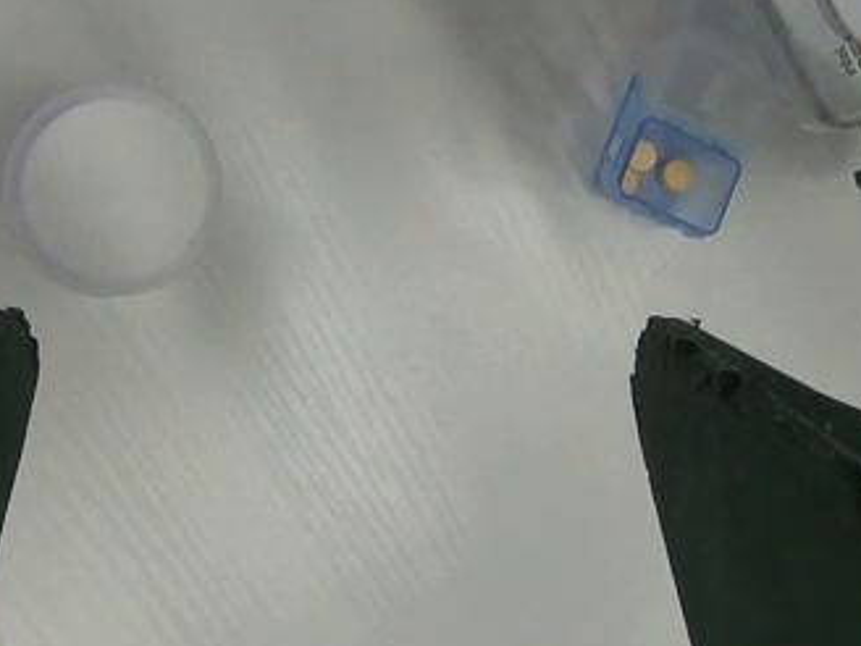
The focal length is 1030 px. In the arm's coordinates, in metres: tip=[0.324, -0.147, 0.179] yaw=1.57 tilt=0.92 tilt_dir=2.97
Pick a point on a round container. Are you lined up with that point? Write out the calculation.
Round container: pixel (111, 187)
Going straight down, the gripper lands at: (213, 282)
Offset right in the image ≈ -0.031 m
Offset up in the image ≈ 0.024 m
Image right, in the arm's axes = (cos(yaw), sin(yaw)) = (cos(1.57), sin(1.57)) = (0.001, 1.000)
Image up, in the arm's axes = (-sin(yaw), cos(yaw)) = (-1.000, 0.001)
Move = offset right × image right + offset up × image up = -0.031 × (0.001, 1.000) + 0.024 × (-1.000, 0.001) = (-0.024, -0.031) m
Goal = tip + move = (0.324, -0.147) + (-0.024, -0.031) = (0.300, -0.178) m
Distance to move = √((-0.024)² + (-0.031)²) = 0.039 m
Lined up (within 0.02 m)? 0.039 ≥ 0.02, so no
